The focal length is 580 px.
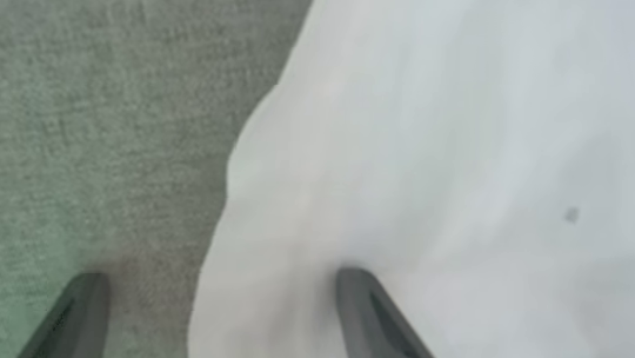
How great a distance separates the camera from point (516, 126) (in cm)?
9.8

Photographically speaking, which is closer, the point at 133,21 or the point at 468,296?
the point at 133,21

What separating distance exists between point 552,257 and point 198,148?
0.210 feet

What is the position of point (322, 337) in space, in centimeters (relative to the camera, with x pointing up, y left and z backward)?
(-2.8, -0.1, -10.3)

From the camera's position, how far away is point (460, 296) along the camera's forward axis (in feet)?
0.346

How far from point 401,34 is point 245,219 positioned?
38 millimetres

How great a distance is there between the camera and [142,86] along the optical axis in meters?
0.086

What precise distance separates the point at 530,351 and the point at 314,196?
0.052m

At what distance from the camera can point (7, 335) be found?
0.093 metres

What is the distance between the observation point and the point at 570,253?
0.106 meters

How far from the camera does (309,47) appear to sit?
8.9 cm

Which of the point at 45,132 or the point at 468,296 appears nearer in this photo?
the point at 45,132

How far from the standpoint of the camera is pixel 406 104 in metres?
0.094

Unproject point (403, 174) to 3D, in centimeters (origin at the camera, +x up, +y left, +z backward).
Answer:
(0.1, -1.4, -9.6)

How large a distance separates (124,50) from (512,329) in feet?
0.273

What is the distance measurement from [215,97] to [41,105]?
0.027 meters

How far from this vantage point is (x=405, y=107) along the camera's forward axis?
0.309 ft

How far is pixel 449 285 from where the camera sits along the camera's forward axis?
0.104 m

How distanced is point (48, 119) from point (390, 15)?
5.5cm

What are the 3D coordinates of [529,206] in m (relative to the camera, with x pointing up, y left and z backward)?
(-0.005, -0.035, -0.102)
